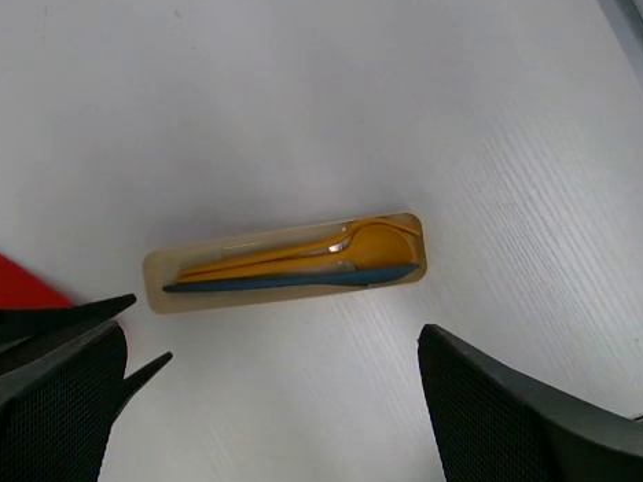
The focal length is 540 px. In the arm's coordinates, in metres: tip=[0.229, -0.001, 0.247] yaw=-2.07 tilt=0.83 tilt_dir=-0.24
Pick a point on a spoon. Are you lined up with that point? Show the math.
Spoon: at (378, 245)
Where the gripper would land if lowered vertically: (361, 270)
Gap right in the picture ≈ 0.010 m
Gap up in the picture ≈ 0.017 m
Picture right, in the arm's axes = (cos(yaw), sin(yaw)) = (cos(-2.07), sin(-2.07)) = (-0.479, -0.878)
Picture up, in the arm's axes = (-sin(yaw), cos(yaw)) = (0.878, -0.479)
Move = gap right * picture right + gap up * picture up = 0.010 * (-0.479, -0.878) + 0.017 * (0.878, -0.479) = (0.010, -0.017) m
Goal = tip + move = (0.229, -0.001) + (0.010, -0.017) = (0.239, -0.018) m
Distance to move = sqrt(0.010^2 + (-0.017)^2) = 0.01972 m
Lined up (within 0.02 m)? 0.01972 < 0.02, so yes
